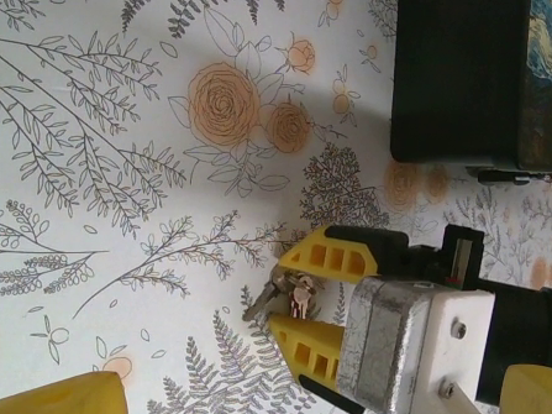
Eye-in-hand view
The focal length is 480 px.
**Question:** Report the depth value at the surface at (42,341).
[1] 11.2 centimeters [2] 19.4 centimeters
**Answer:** 2

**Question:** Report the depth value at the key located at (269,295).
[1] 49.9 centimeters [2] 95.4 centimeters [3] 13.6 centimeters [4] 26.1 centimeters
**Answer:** 4

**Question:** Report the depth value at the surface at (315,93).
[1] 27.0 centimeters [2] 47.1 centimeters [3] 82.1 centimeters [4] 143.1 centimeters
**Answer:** 1

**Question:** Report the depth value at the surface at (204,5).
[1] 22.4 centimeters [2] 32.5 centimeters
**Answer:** 1

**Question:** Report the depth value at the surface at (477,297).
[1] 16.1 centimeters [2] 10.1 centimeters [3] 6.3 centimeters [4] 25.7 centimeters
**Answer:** 1

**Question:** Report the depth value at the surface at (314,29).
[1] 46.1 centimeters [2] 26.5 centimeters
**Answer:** 2

